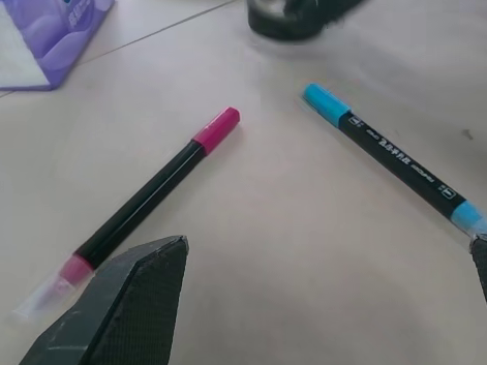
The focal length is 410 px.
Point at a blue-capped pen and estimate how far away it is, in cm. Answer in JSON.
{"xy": [439, 195], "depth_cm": 19.3}
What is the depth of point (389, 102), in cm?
24.0
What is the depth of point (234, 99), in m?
0.244
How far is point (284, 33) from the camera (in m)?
0.253
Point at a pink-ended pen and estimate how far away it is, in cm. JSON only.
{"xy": [51, 295], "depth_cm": 16.7}
